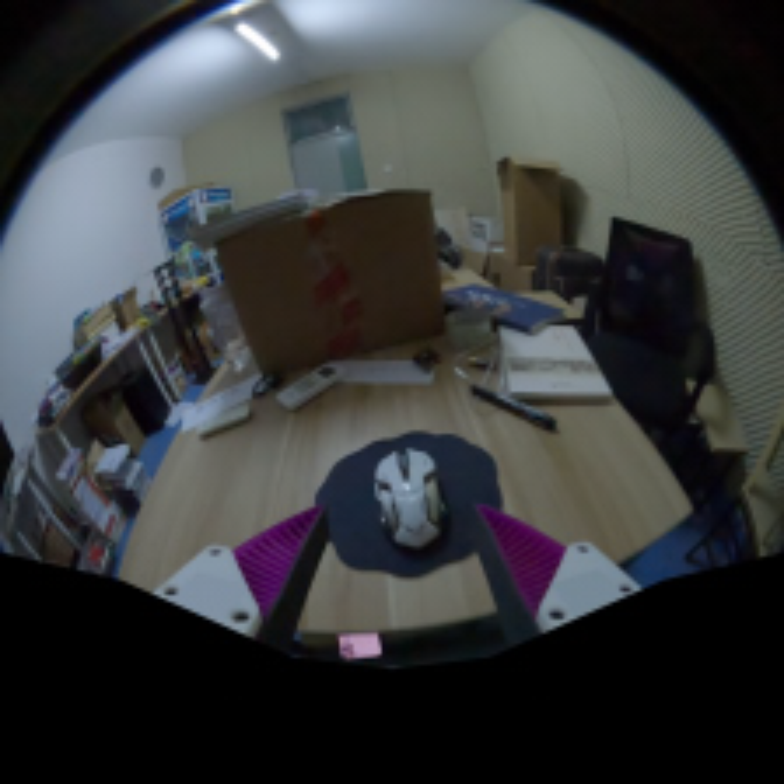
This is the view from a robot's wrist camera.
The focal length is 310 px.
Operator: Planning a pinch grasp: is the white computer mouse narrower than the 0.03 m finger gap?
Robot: No.
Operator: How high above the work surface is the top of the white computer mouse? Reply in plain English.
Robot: The top of the white computer mouse is 0.040 m above the work surface.
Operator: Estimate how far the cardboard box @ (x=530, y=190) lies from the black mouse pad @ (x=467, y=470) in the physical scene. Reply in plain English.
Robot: From the black mouse pad @ (x=467, y=470) to the cardboard box @ (x=530, y=190) it is 2.098 m.
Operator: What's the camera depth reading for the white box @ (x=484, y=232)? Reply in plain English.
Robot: The distance from the camera to the white box @ (x=484, y=232) is 2.880 m.
